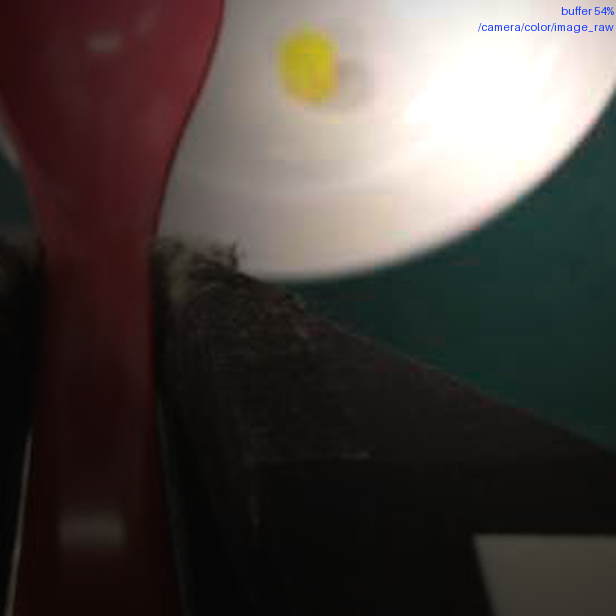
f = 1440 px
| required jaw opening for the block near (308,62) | 1.5 centimetres. |
